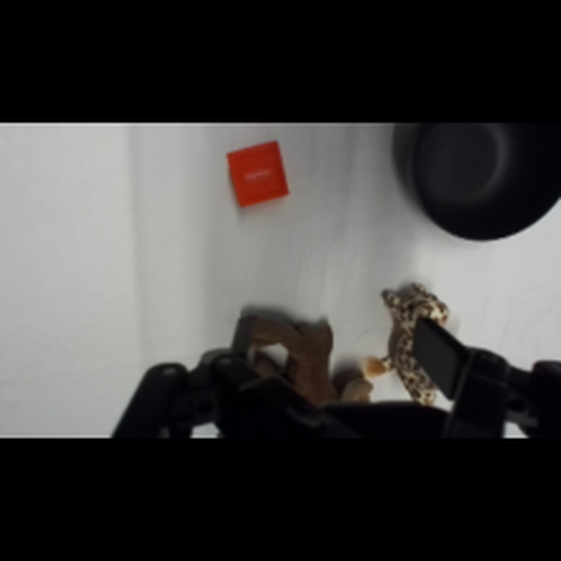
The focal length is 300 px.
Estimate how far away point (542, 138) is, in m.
0.338
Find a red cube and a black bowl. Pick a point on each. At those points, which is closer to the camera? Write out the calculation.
Red cube: pixel (256, 174), depth: about 31.8 cm
Black bowl: pixel (482, 176), depth: about 37.1 cm
Compare the depths: 31.8 < 37.1
Closer: red cube
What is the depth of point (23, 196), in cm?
36.5
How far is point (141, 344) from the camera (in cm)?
41.9
